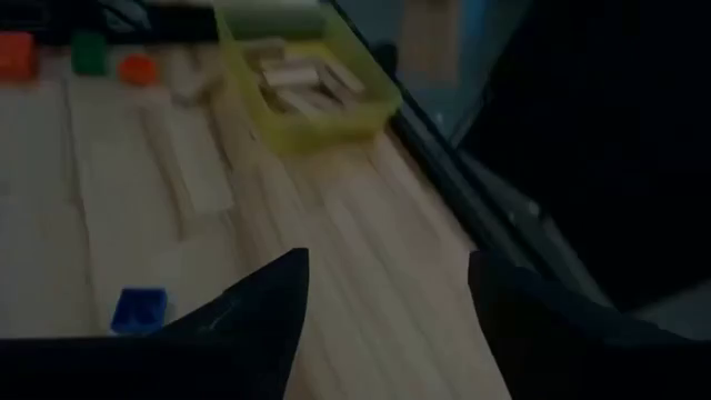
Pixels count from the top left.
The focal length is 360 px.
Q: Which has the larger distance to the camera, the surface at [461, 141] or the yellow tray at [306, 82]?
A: Farther: the surface at [461, 141]
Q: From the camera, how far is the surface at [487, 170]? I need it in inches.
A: Its depth is about 74.7in.
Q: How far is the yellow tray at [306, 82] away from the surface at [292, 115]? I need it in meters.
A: About 0.064m.
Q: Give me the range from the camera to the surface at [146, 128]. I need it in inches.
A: Looks like 16.6in.
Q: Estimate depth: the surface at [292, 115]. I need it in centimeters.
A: Approximately 45.6cm.
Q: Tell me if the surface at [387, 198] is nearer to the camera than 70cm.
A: Yes
